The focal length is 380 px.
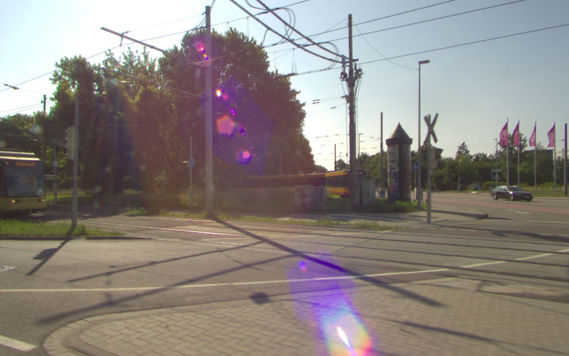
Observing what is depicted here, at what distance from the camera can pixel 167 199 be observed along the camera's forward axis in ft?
96.6

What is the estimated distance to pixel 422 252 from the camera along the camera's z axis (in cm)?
935

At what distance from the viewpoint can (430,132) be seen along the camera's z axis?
642 inches

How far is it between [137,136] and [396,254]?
110 ft

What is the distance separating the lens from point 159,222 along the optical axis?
1566cm

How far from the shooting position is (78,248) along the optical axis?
920 centimetres

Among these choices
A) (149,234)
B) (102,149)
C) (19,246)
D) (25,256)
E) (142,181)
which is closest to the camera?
(25,256)

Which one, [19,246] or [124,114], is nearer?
[19,246]

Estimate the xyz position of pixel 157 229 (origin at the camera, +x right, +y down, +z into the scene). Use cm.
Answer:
(-465, 181, 1347)

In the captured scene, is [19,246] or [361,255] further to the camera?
[19,246]

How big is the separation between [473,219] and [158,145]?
36734 mm

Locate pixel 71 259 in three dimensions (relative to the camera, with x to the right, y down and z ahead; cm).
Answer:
(-453, 167, 776)

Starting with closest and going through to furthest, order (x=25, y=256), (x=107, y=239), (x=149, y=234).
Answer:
(x=25, y=256) → (x=107, y=239) → (x=149, y=234)

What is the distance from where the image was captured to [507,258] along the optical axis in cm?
861

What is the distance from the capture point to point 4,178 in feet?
62.4

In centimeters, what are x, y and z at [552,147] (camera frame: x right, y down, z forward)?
(4682, -503, 6803)

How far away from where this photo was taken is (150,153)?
4500 centimetres

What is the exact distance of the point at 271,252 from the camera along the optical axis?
358 inches

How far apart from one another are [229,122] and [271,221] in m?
26.0

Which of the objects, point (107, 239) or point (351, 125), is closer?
point (107, 239)

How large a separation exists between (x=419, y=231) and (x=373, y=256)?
17.6 feet

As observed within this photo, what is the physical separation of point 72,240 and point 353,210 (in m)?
14.2

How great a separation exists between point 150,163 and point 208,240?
122 feet
